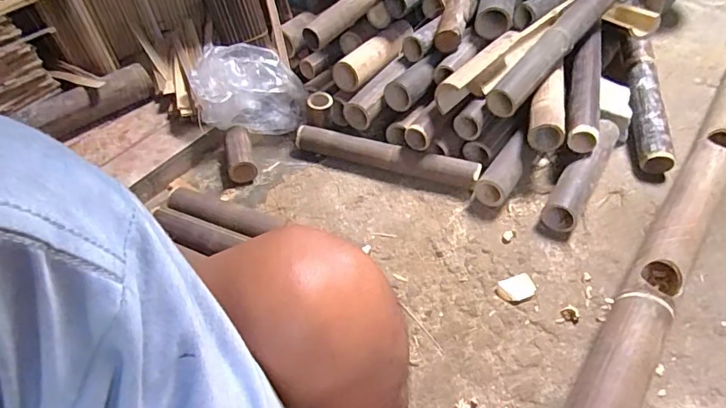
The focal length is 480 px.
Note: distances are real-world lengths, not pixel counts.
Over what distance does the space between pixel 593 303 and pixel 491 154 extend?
347mm

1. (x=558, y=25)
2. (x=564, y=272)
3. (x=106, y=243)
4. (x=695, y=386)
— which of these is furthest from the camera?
(x=558, y=25)

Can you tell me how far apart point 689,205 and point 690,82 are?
57.9 cm

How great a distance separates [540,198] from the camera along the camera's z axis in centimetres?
97.5

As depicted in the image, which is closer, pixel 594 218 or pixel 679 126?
pixel 594 218

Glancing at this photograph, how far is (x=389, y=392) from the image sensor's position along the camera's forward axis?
1.073ft

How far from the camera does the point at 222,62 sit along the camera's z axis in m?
0.982

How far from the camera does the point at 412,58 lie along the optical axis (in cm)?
110.5

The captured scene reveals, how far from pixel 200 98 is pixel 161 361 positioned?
871mm

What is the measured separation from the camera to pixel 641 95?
1.065 m

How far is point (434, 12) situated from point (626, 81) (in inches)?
18.52

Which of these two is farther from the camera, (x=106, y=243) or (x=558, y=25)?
(x=558, y=25)

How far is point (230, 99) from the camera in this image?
1.020 m

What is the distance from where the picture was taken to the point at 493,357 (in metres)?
0.740

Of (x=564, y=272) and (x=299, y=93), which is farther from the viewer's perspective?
(x=299, y=93)

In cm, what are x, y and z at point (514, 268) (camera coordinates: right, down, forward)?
(27.0, 11.5, 85.2)

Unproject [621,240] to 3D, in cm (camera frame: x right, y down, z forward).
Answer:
(47.9, 6.8, 89.1)

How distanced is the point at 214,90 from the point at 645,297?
85.0 centimetres

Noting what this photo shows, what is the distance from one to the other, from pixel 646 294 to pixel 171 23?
1241 mm

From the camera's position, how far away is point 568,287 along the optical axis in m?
0.822

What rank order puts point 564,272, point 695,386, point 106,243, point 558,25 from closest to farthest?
1. point 106,243
2. point 695,386
3. point 564,272
4. point 558,25

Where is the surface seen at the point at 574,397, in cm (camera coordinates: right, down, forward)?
(27.5, 25.2, 61.7)

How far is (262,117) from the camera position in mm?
1070
